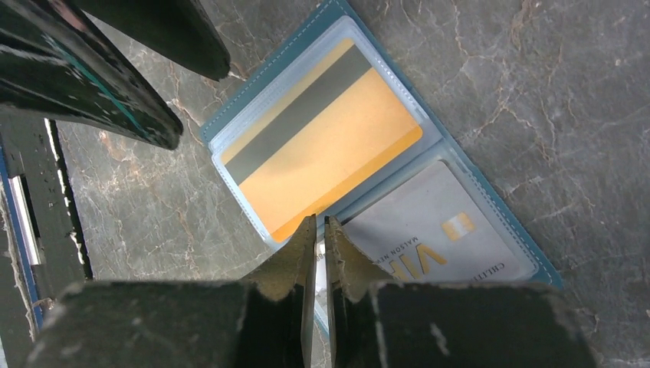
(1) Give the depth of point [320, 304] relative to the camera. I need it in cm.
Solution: ~8.6 cm
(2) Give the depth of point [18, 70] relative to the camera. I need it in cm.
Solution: ~9.5 cm
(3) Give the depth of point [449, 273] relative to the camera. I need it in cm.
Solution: ~13.7 cm
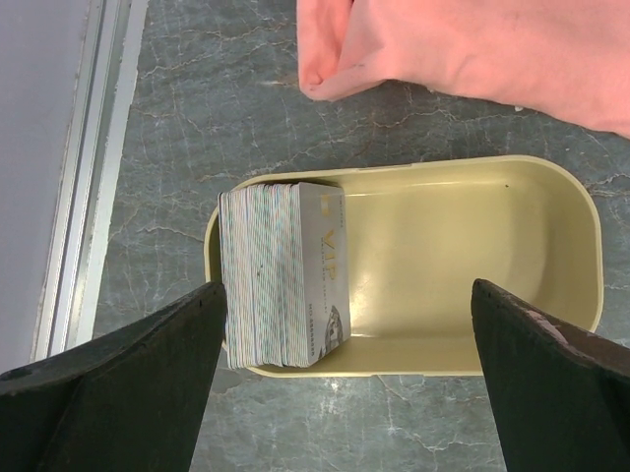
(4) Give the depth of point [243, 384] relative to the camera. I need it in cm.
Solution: ~26.7 cm
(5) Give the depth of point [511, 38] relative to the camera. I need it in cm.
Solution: ~20.3 cm
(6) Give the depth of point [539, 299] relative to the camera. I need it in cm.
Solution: ~22.0 cm
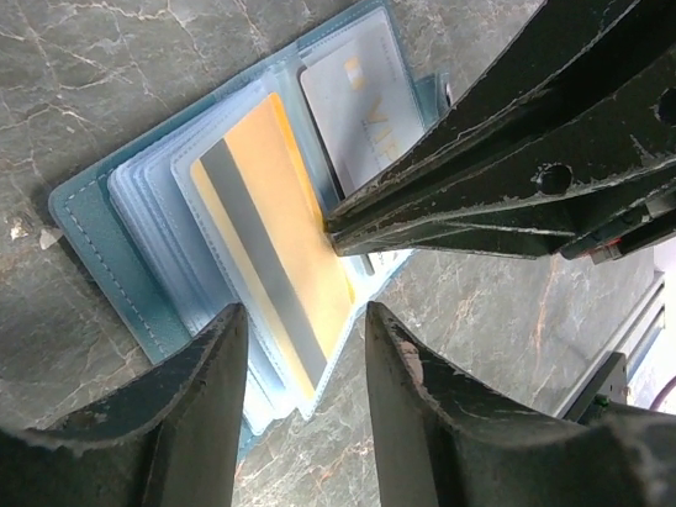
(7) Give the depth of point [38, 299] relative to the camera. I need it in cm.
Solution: ~12.7 cm
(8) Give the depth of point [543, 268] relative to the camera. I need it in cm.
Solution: ~36.9 cm
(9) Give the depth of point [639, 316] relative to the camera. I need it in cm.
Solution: ~57.7 cm
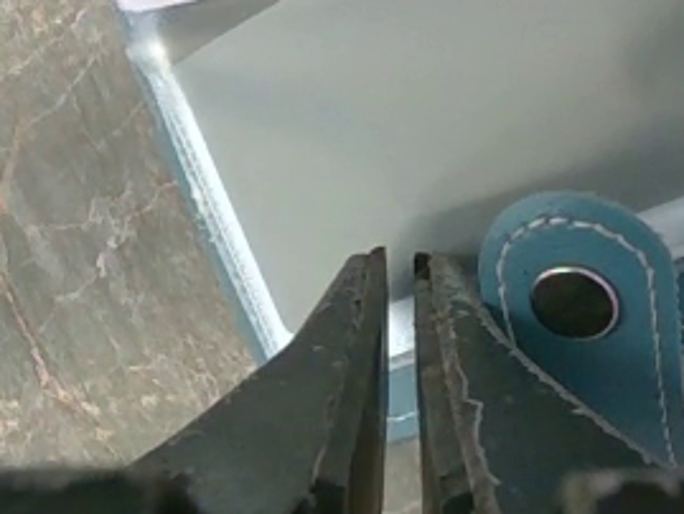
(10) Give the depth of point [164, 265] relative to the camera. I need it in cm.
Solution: ~18.6 cm
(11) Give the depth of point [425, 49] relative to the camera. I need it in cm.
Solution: ~14.7 cm
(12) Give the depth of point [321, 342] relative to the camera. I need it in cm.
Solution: ~11.0 cm
